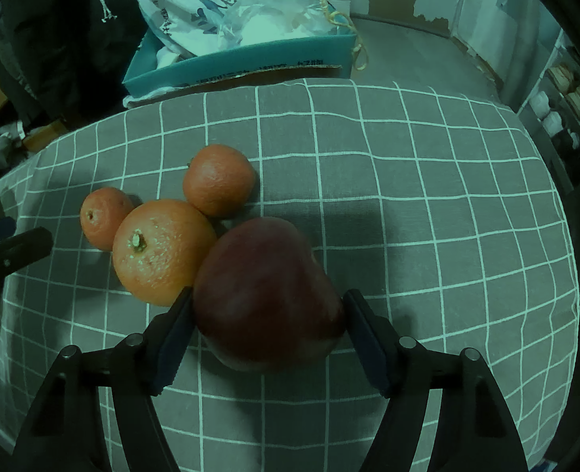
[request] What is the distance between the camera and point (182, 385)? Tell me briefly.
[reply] About 127 mm.
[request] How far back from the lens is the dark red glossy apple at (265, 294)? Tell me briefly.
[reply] It's about 85 mm away.
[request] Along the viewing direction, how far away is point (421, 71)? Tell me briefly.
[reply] Around 760 mm.
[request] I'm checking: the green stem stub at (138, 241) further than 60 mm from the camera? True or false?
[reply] true
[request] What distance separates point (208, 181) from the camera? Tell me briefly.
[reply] Estimated at 126 mm.
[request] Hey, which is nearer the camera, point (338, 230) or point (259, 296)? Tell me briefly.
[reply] Closer: point (259, 296)
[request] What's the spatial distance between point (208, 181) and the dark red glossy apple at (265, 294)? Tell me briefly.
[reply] Roughly 74 mm.
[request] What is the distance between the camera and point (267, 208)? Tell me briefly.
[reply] Close to 161 mm.
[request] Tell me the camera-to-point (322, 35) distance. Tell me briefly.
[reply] Maybe 257 mm.
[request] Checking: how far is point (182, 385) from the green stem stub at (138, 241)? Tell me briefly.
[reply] Around 99 mm, point to point.
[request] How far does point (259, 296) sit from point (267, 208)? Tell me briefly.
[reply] Looks like 86 mm.
